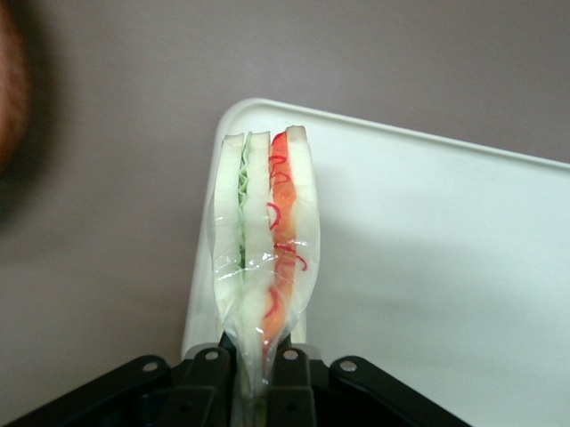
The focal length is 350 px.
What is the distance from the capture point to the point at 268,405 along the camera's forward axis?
3.42 inches

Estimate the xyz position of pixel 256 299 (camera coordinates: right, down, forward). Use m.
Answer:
(-0.012, 0.031, 0.130)

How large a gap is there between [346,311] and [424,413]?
0.226 metres

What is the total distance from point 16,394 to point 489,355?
1.513 feet

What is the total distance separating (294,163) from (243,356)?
9.2 cm

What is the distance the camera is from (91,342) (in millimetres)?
333

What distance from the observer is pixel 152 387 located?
10.4 centimetres

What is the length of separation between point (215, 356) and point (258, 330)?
0.017 meters

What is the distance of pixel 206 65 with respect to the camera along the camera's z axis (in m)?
0.282

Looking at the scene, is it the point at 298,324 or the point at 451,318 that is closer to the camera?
the point at 298,324

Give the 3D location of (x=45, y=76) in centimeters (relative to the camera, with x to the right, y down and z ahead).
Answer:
(-20.0, -11.7, 28.4)

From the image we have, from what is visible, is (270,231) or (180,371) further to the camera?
(270,231)

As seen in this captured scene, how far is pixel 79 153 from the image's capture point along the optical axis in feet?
0.978

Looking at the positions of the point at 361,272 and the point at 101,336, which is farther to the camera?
the point at 101,336

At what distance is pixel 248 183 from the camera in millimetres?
164

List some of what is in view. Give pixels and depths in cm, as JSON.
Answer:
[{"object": "cream-white tray", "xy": [444, 267], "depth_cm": 29.9}, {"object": "sandwich", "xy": [266, 250], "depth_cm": 14.1}]

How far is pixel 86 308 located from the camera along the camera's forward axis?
0.327m

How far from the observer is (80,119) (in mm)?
293
